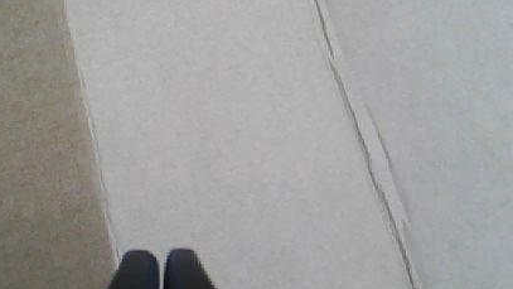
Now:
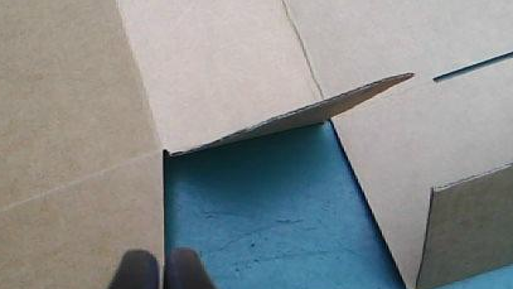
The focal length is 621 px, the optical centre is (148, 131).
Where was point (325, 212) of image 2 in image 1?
out of view
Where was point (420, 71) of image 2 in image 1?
out of view
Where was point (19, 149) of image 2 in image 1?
out of view
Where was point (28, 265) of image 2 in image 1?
out of view
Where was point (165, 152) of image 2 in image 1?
out of view
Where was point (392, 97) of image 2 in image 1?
out of view
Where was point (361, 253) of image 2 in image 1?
out of view
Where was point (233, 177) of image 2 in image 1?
out of view
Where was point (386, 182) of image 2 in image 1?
out of view
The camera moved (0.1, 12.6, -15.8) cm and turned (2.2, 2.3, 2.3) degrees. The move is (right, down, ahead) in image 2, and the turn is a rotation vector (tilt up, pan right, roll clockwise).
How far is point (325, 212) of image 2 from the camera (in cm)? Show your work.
Same point in image 1: out of view, so can't triangulate
Estimated depth: about 34.1 cm
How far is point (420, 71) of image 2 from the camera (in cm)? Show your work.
Same point in image 1: out of view, so can't triangulate
Estimated depth: about 35.7 cm
